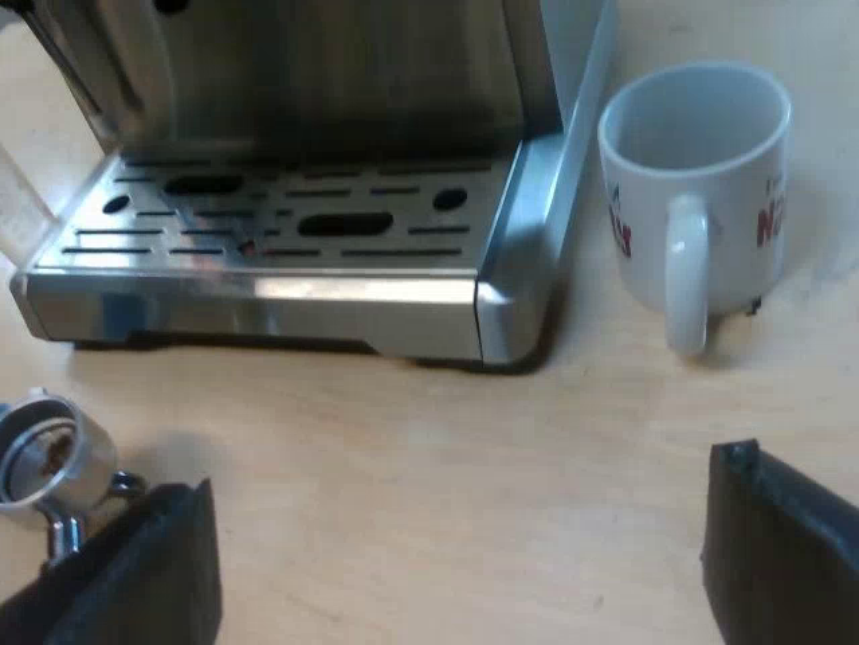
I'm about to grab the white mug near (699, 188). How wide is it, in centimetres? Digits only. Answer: 8
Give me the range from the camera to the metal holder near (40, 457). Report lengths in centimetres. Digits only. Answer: 40
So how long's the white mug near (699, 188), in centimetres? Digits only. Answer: 14
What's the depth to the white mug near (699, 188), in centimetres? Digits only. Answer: 34
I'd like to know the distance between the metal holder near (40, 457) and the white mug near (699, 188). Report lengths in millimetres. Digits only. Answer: 328
